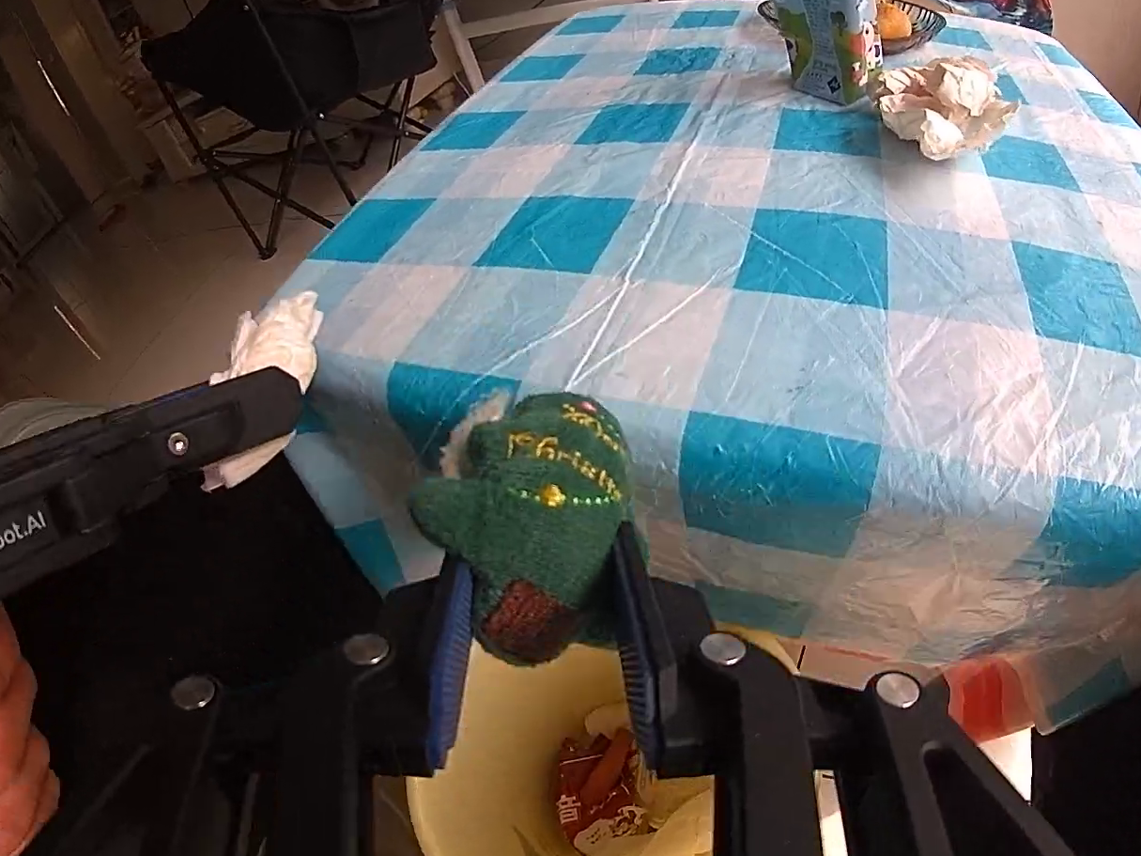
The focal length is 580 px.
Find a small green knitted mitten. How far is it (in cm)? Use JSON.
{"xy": [547, 532], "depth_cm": 10.7}
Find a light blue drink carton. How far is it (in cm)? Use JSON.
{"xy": [819, 7], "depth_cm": 23.4}
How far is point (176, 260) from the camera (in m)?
1.647
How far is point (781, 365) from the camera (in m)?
0.159
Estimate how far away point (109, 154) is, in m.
2.924
